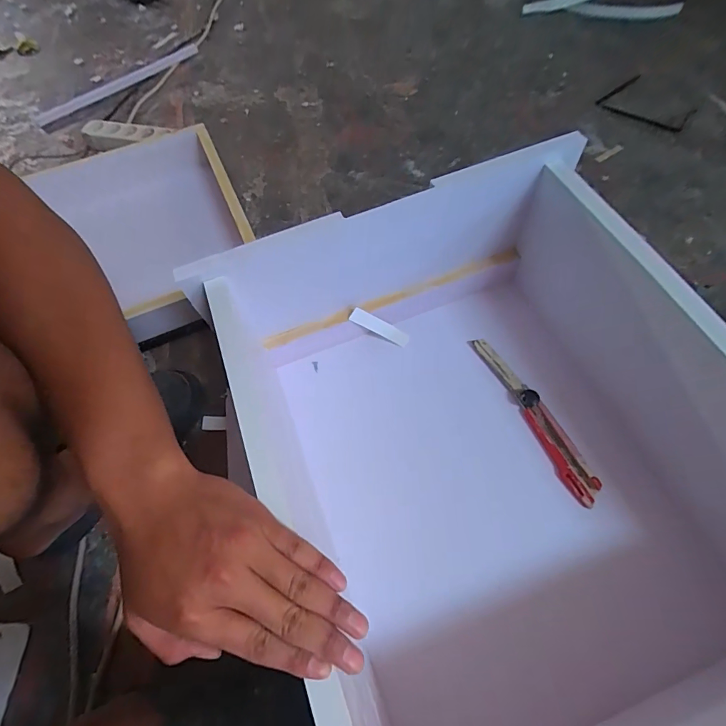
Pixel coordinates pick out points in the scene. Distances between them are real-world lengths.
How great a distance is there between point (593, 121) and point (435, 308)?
59.0 cm

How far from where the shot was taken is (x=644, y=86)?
2.687 feet

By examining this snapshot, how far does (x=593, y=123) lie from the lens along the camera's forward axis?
0.808m

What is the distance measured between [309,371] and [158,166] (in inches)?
21.42

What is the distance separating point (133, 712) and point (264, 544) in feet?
0.735

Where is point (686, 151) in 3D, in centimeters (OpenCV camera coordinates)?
(60.0, -39.3, 74.6)

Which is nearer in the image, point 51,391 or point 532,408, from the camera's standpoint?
point 51,391

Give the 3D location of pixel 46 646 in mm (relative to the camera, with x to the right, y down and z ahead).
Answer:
(-361, 323, 459)

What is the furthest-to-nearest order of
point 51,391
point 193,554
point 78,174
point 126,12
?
1. point 126,12
2. point 78,174
3. point 51,391
4. point 193,554

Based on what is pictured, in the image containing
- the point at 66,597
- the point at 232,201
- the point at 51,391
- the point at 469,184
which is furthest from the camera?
the point at 232,201

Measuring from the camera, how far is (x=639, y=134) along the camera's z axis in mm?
774

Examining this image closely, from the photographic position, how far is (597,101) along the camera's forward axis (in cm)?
82.9

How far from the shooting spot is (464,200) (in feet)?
1.494

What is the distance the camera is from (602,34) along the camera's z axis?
1.047 metres

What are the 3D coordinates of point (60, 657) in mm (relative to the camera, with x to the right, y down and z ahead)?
(-342, 334, 455)

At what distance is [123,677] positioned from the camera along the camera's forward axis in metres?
0.421

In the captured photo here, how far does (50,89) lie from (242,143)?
767 mm

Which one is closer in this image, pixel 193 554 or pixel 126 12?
pixel 193 554

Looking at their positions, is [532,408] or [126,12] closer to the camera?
[532,408]

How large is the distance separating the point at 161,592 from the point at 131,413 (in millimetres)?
119

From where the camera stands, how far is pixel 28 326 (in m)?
0.260

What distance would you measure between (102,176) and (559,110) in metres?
0.923

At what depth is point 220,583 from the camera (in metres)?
0.240
